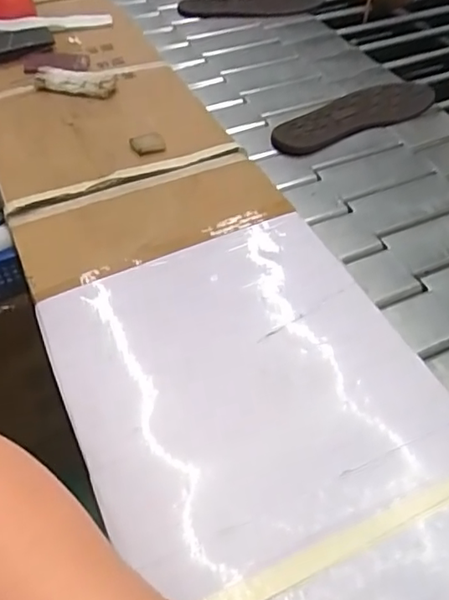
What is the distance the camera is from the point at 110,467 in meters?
0.385

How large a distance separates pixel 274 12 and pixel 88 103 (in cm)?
45.3

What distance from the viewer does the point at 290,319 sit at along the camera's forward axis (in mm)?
454

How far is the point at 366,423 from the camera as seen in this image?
39.3 centimetres

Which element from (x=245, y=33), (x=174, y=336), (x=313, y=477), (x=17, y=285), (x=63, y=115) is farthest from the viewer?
(x=245, y=33)

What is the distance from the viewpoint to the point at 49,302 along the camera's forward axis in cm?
48.0

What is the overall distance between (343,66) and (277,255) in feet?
1.565

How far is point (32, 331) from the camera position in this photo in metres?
0.850

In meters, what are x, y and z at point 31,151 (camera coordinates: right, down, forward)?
(-0.203, -0.156, 0.615)

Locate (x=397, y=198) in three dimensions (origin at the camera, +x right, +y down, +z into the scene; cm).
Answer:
(19.0, -11.1, 62.2)

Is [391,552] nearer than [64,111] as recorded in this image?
Yes

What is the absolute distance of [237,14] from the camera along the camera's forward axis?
37.56 inches

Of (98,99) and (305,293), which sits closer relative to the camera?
(305,293)

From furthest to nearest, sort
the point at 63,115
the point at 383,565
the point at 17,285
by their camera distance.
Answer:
the point at 17,285
the point at 63,115
the point at 383,565

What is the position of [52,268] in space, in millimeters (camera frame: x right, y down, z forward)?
(-148, -27, 502)

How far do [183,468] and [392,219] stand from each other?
1.173 feet

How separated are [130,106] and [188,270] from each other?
287 mm

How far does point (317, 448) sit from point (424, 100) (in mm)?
562

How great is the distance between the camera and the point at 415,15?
3.026 feet

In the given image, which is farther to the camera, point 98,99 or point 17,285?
point 17,285

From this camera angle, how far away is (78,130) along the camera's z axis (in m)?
0.647

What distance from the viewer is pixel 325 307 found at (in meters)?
0.464

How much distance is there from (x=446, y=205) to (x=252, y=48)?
43.9cm
